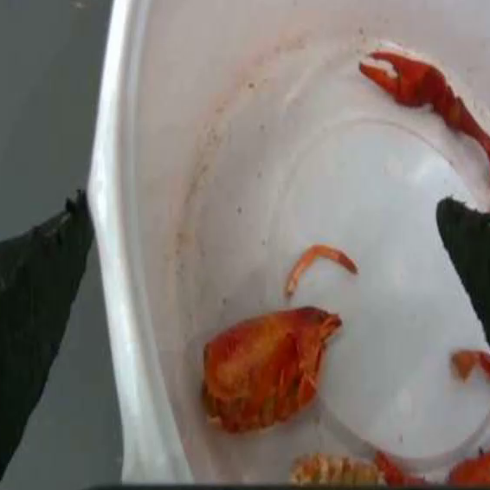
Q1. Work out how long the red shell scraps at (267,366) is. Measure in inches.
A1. 1.9 in

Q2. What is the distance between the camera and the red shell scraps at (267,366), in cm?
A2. 15.1 cm

